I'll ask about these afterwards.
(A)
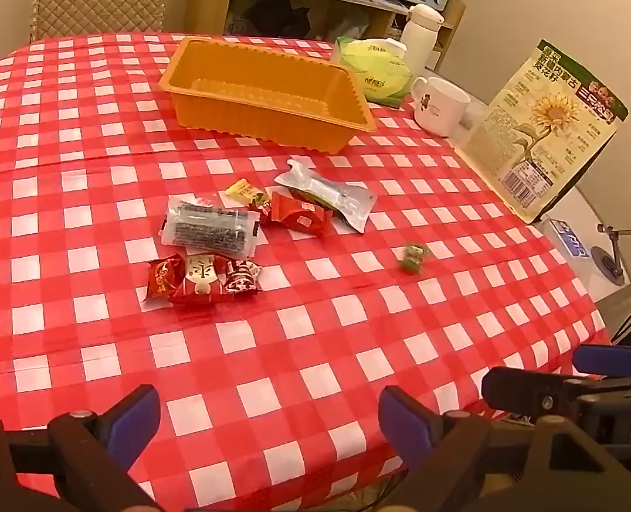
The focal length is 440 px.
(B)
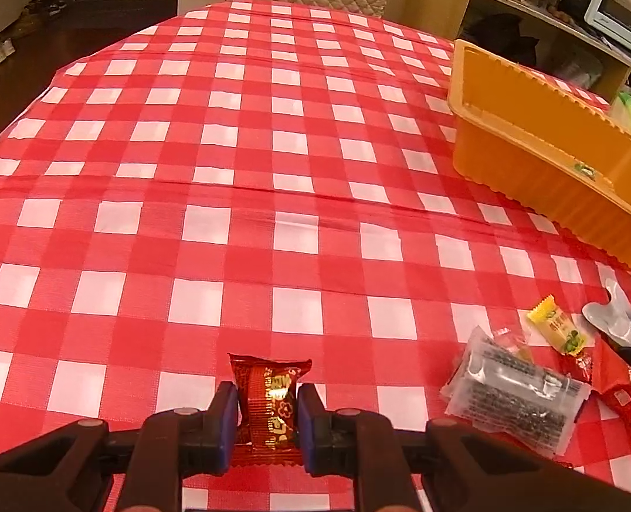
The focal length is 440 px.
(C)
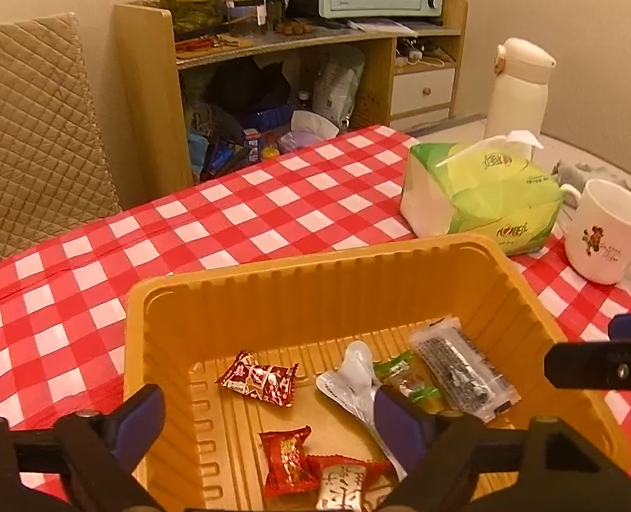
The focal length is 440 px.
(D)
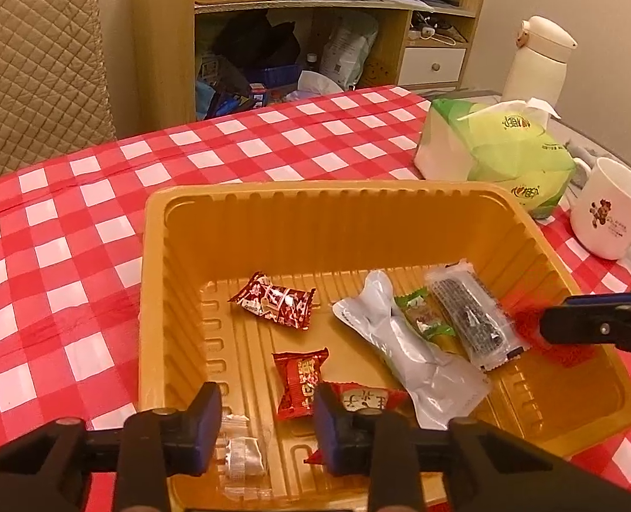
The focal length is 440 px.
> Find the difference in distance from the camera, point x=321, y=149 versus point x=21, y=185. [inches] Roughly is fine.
Approx. 4 inches
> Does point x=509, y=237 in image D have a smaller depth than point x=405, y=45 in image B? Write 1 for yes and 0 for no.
1
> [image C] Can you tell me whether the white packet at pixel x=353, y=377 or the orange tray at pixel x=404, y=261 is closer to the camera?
The white packet
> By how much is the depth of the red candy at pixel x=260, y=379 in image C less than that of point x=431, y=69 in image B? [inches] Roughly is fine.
9 inches
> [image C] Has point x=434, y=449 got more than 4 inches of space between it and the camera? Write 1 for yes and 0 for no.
0
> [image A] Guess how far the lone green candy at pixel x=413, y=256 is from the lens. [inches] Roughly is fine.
Approx. 18 inches
